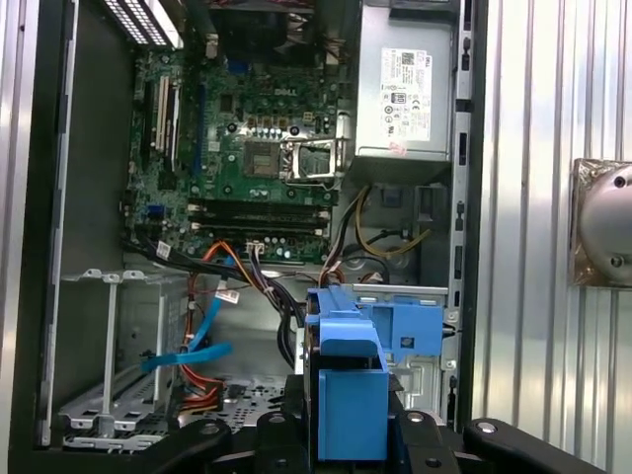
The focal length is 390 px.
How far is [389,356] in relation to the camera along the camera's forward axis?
31.3 cm

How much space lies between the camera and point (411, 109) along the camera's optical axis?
0.33 meters

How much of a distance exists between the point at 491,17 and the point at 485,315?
14.92 inches

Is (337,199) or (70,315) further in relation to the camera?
(337,199)

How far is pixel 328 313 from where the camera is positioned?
140mm

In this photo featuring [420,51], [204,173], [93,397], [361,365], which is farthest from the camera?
[204,173]

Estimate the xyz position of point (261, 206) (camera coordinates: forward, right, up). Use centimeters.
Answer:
(45.7, -6.1, 4.0)

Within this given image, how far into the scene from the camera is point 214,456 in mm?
100

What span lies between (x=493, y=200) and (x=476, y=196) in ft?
0.67

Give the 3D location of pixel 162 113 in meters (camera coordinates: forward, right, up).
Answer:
(0.450, -0.175, 0.148)

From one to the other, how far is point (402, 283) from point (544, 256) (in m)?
0.19

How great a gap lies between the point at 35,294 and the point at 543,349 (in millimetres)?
543

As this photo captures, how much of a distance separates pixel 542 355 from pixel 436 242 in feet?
0.81

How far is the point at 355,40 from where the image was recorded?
364 mm

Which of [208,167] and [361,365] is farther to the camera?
[208,167]

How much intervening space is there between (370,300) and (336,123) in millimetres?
242

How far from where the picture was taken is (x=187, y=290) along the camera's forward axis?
0.40 meters

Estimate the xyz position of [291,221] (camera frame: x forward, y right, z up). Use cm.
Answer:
(45.5, -2.5, 2.3)

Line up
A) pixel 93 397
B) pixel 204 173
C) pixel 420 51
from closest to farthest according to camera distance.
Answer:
pixel 420 51 → pixel 93 397 → pixel 204 173

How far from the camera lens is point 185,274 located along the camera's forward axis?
0.41 meters

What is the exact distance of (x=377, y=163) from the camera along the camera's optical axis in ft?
1.14

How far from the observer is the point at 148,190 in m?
0.46

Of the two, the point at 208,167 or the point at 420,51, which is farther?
the point at 208,167
